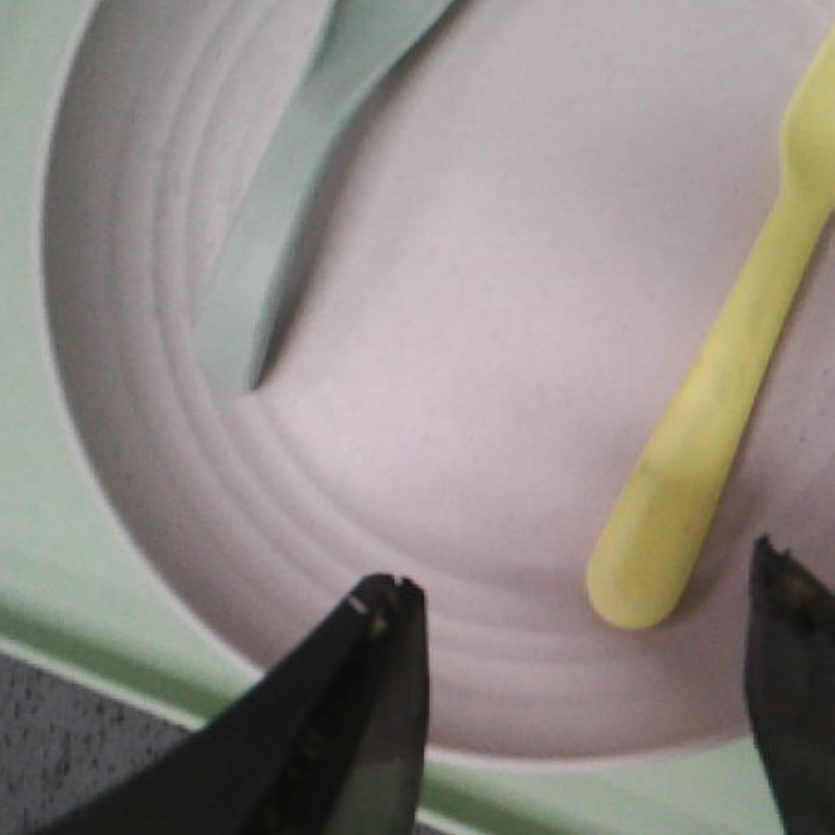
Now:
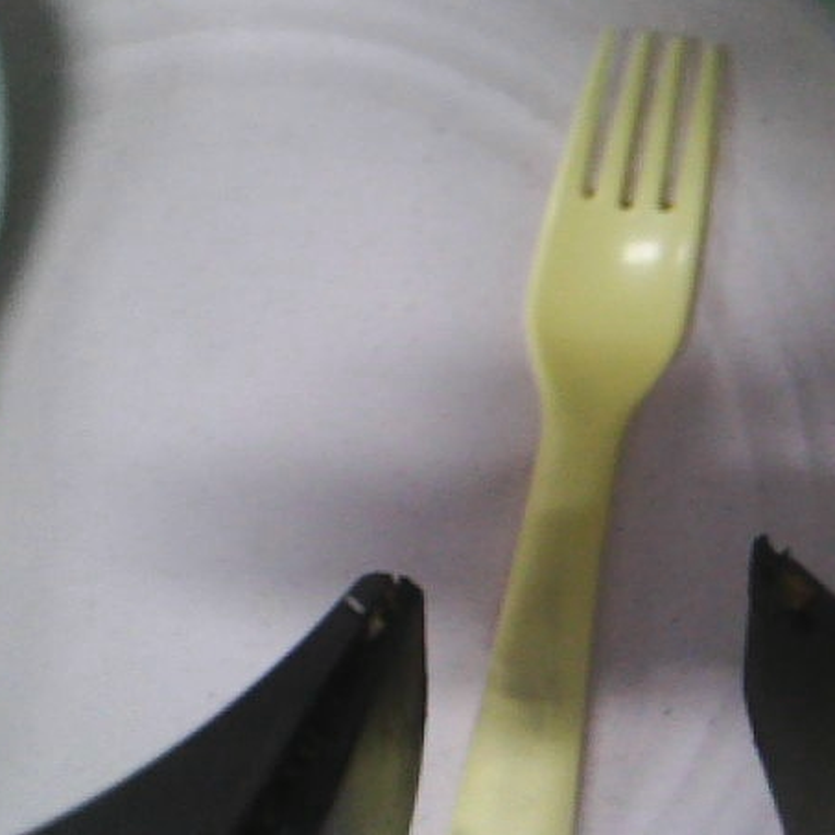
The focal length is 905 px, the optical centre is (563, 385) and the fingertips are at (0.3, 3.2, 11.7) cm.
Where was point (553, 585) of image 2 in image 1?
[759, 300]
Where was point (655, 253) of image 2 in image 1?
out of view
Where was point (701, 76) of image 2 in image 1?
out of view
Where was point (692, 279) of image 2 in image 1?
out of view
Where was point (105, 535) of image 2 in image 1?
[454, 207]
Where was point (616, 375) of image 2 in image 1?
[831, 181]
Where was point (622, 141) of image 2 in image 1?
out of view
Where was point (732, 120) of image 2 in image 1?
out of view
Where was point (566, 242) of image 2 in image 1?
[820, 86]
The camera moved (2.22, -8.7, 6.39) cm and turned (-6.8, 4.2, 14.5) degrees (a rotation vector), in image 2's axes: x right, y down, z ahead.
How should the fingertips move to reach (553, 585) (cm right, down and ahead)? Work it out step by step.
Same point in image 1: (759, 300)
Lens distortion: small
With the camera's turn undone = (759, 300) rotated by (6.8, -4.2, -14.5) degrees = (653, 154)
Shift in y = 154 − 585 = -431 px
Pixels from centre = 154 − 385 = -231 px
Depth = (focal length × move down − pixels from centre × move ahead) ÷ shift = (905 × (-8.7) − (-231) × 6.39) ÷ (-431) = (-7873.5 − (-1476.09)) ÷ (-431) = -6397.41 ÷ (-431) = 14.8 cm
Right of the camera = (x − centre x) × depth ÷ focal length = (553 − 563) × 14.8 ÷ 905 = -0.2 cm
Down from the camera = (y − centre y) × depth ÷ focal length = (585 − 385) × 14.8 ÷ 905 = 3.3 cm
Offset = (right, down, depth) − fingertips = (-0.2, 3.3, 14.8) − (0.3, 3.2, 11.7) = (-0.5, 0.1, 3.1) cm
If I closed now, would that point be between the fingertips? no
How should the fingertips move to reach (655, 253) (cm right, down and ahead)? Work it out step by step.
Same point in image 1: out of view, so can't triangulate
Depth ≈ 14.5 cm
Right of the camera = (x − centre x) × depth ÷ focal length = (655 − 563) × 14.5 ÷ 905 = 1.5 cm
Down from the camera = (y − centre y) × depth ÷ focal length = (253 − 385) × 14.5 ÷ 905 = -2.1 cm
Offset = (right, down, depth) − fingertips = (1.5, -2.1, 14.5) − (0.3, 3.2, 11.7) = (1.2, -5.3, 2.8) cm
If I closed now, would that point be between the fingertips? no
